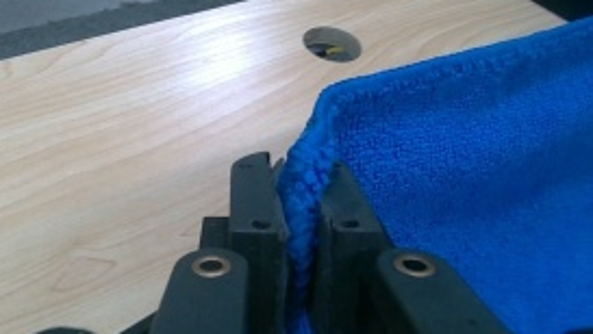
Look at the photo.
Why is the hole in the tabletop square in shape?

The hole in the tabletop is not square; it is round.

Relative to the camera, is the blue cloth at (535, 174) nearer than point (183, 109)?

Yes.

Is point (472, 131) nearer to the point the photo was taken from than point (144, 263)?

Yes.

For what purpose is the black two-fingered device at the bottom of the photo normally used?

Gripping and holding objects

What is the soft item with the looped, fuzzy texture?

A towel or cloth

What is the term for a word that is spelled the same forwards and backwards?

Such a word is called a palindrome.

